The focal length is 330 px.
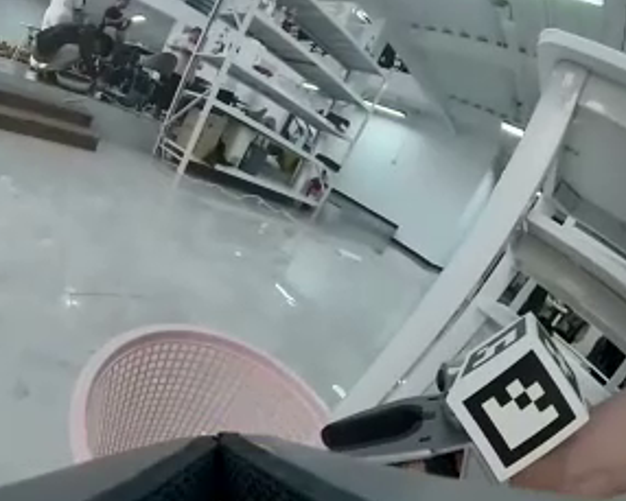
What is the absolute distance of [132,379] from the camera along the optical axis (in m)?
0.30

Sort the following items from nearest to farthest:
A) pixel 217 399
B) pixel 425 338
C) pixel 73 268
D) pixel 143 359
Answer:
pixel 143 359 < pixel 217 399 < pixel 425 338 < pixel 73 268

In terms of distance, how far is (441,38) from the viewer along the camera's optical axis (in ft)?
13.60

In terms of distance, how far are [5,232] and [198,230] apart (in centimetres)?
88.3

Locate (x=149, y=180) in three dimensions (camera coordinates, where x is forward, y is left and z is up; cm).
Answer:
(188.9, 99.9, 46.2)

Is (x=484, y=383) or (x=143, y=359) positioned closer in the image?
(x=484, y=383)

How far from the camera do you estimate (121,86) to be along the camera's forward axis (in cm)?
278.3

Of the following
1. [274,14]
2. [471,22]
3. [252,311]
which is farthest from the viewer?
[471,22]

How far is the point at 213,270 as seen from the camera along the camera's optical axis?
3.850 ft

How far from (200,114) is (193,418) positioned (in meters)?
2.73

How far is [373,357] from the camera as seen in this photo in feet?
4.09

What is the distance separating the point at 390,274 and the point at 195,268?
2.39m

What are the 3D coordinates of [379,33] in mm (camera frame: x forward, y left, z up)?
(4031, -974, 2768)

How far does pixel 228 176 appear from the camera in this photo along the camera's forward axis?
3281 mm

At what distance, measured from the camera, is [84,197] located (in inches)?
44.93

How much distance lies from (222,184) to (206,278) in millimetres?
2139

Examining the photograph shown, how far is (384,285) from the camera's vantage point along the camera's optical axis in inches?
101.30

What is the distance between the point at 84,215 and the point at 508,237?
3.966ft

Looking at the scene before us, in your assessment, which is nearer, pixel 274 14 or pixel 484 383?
pixel 484 383

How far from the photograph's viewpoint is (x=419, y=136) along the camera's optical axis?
591.1cm

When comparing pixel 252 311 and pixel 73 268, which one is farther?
pixel 252 311

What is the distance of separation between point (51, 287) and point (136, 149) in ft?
8.26

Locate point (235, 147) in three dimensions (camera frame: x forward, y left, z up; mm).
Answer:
(2970, 686, 969)
